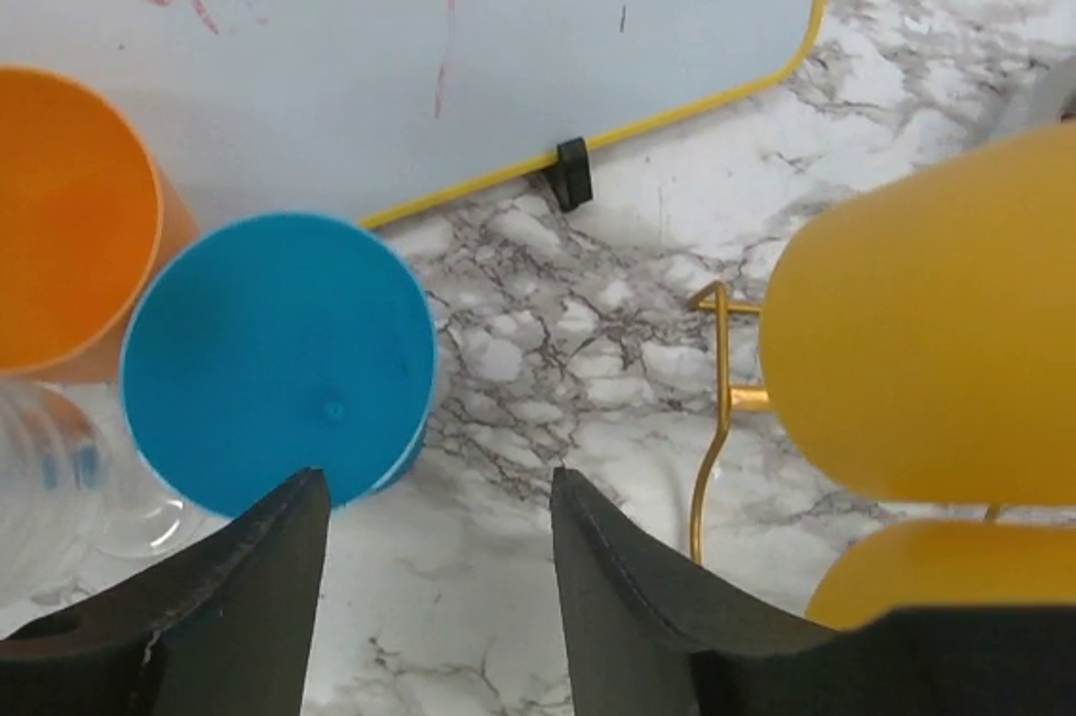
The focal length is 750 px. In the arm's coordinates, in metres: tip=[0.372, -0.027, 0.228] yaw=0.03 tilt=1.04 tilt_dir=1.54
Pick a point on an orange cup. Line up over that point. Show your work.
Orange cup: at (21, 215)
Spot straight below the gripper: (418, 503)
Error right in the picture ≈ -0.134 m
Error up in the picture ≈ 0.093 m
Picture right, in the arm's axes = (cos(yaw), sin(yaw)) = (cos(0.03), sin(0.03)) = (1.000, 0.030)
Picture up, in the arm's axes = (-sin(yaw), cos(yaw)) = (-0.030, 1.000)
Move = error right · picture right + error up · picture up = -0.134 · (1.000, 0.030) + 0.093 · (-0.030, 1.000) = (-0.137, 0.089) m
Target = tip + move = (0.372, -0.027) + (-0.137, 0.089) = (0.235, 0.062) m
Length of the move = √((-0.137)² + 0.089²) = 0.163 m
Lined up before the move (within 0.02 m)? 0.163 ≥ 0.02, so no
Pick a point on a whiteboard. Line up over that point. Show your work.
Whiteboard: at (360, 73)
Spot straight below the gripper: (418, 503)
Error right in the picture ≈ -0.026 m
Error up in the picture ≈ 0.169 m
Picture right, in the arm's axes = (cos(yaw), sin(yaw)) = (cos(0.03), sin(0.03)) = (1.000, 0.030)
Picture up, in the arm's axes = (-sin(yaw), cos(yaw)) = (-0.030, 1.000)
Move = error right · picture right + error up · picture up = -0.026 · (1.000, 0.030) + 0.169 · (-0.030, 1.000) = (-0.031, 0.168) m
Target = tip + move = (0.372, -0.027) + (-0.031, 0.168) = (0.341, 0.141) m
Length of the move = √((-0.031)² + 0.168²) = 0.171 m
Lined up before the move (within 0.02 m)? 0.171 ≥ 0.02, so no
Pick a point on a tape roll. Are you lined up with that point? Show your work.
Tape roll: at (1048, 101)
Spot straight below the gripper: (418, 503)
Error right in the picture ≈ 0.303 m
Error up in the picture ≈ 0.191 m
Picture right, in the arm's axes = (cos(yaw), sin(yaw)) = (cos(0.03), sin(0.03)) = (1.000, 0.030)
Picture up, in the arm's axes = (-sin(yaw), cos(yaw)) = (-0.030, 1.000)
Move = error right · picture right + error up · picture up = 0.303 · (1.000, 0.030) + 0.191 · (-0.030, 1.000) = (0.297, 0.200) m
Target = tip + move = (0.372, -0.027) + (0.297, 0.200) = (0.669, 0.173) m
Length of the move = √(0.297² + 0.200²) = 0.358 m
Lined up (within 0.02 m)? 0.358 ≥ 0.02, so no
